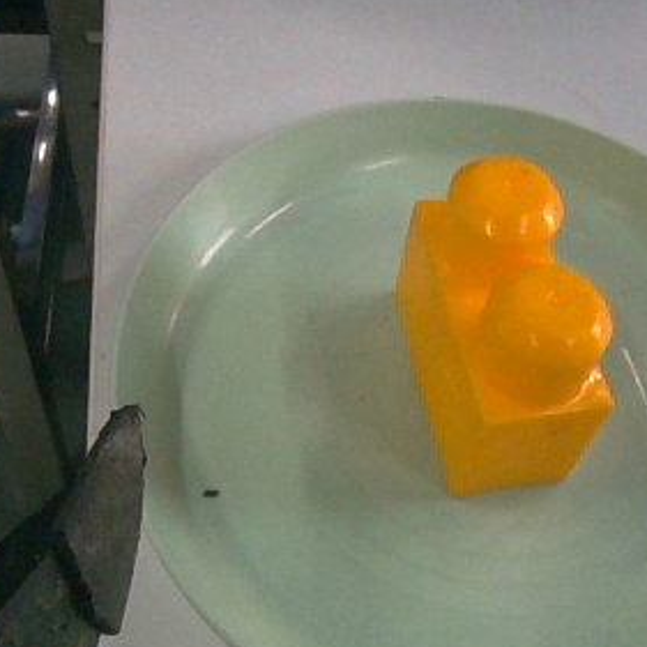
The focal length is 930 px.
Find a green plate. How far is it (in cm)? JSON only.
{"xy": [585, 622], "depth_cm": 20.9}
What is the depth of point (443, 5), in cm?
35.6
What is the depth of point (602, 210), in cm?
28.8
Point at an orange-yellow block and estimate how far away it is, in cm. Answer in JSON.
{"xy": [510, 332], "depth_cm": 18.8}
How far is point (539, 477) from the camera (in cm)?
22.2
